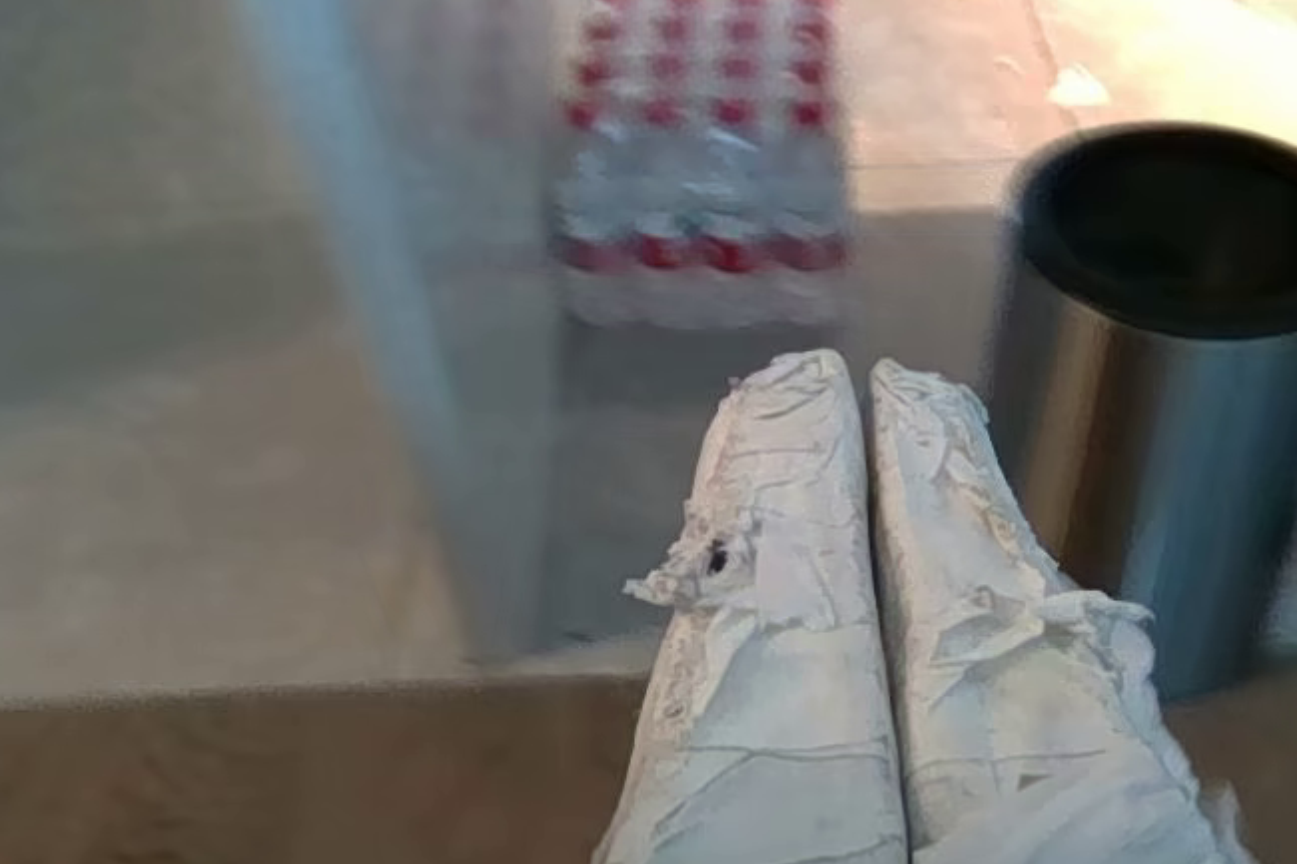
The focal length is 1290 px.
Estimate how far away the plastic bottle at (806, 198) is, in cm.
115.8
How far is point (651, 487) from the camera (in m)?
1.049
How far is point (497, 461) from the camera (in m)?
0.869
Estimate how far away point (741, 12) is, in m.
1.158
